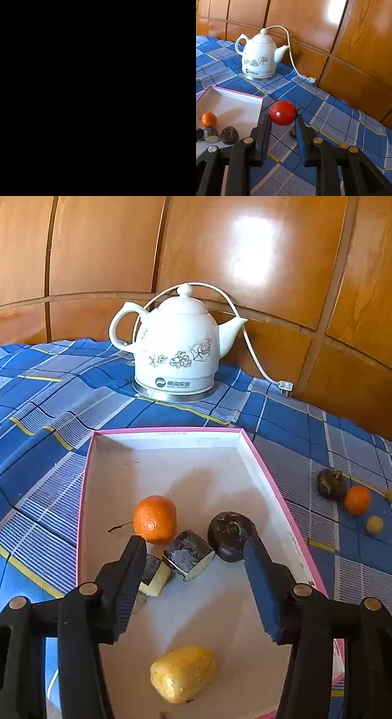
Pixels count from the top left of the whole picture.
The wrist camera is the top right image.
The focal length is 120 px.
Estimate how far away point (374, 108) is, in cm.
42.8
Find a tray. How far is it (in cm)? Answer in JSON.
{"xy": [239, 93], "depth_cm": 35.2}
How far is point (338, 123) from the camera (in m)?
0.377
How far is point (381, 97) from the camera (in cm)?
39.4
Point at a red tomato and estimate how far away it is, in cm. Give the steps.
Location: (282, 112)
Edge pixels: (270, 109), (296, 116)
Span in pixels = √((296 − 270)² + (116 − 109)²) = 27 px
Physical span ≈ 2.6 cm
Depth = focal length × physical span ÷ span in pixels = 120 × 2.6 ÷ 27 = 11.6 cm
